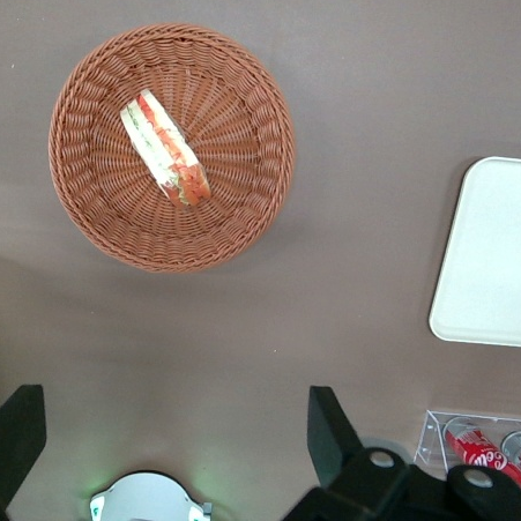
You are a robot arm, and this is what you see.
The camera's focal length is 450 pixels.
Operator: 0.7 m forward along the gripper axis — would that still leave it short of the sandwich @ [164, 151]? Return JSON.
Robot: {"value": false}
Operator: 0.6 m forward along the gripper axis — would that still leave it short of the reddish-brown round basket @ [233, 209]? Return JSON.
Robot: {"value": false}
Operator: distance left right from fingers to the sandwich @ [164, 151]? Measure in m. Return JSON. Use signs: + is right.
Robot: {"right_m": -0.039}
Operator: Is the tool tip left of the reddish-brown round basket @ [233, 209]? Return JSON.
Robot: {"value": true}
